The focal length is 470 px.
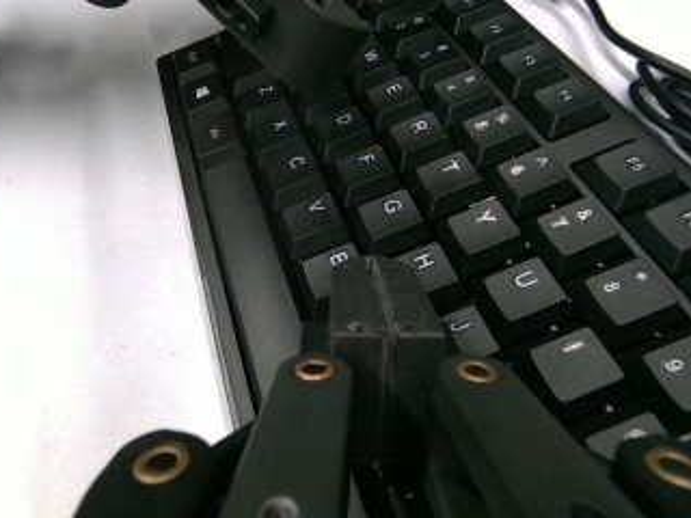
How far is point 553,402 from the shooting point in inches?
3.80

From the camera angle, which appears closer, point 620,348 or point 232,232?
point 620,348

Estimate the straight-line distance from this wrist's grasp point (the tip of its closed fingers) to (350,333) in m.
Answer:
0.043

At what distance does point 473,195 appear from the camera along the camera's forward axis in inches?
4.99

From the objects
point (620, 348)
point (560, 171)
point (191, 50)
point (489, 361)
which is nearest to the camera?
point (489, 361)

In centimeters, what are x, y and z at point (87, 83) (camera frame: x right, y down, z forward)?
(-12.3, -8.4, 21.6)

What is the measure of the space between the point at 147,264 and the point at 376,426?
0.110 metres

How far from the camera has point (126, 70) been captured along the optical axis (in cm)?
21.6

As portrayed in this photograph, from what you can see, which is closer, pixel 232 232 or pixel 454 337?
pixel 454 337

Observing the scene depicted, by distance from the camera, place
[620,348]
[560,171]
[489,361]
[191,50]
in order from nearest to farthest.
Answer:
[489,361], [620,348], [560,171], [191,50]

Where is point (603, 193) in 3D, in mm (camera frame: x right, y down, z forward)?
(65, -17, 121)

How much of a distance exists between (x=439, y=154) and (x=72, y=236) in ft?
0.433

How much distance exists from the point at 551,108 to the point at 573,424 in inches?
3.35

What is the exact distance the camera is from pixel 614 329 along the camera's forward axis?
0.102 meters

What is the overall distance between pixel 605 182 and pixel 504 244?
0.031 meters

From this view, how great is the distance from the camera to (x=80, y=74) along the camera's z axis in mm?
221

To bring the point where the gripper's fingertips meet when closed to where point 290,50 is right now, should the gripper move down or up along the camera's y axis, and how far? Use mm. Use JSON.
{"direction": "up", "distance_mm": 53}

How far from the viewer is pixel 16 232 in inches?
6.73

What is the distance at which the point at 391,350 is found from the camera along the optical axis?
0.228 feet

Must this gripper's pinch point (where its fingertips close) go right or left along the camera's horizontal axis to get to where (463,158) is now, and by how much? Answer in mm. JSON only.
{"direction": "right", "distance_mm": 29}

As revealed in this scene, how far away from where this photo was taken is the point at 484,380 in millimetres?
64

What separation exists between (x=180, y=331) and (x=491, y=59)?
0.130m

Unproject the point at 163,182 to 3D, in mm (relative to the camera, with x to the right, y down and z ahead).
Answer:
(-69, -29, 173)

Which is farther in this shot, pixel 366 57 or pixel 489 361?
pixel 366 57

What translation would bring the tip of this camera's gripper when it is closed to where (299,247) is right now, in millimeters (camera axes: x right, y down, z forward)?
(-16, -10, 14)

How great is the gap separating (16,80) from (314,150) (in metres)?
0.182

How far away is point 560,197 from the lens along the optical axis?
122 mm
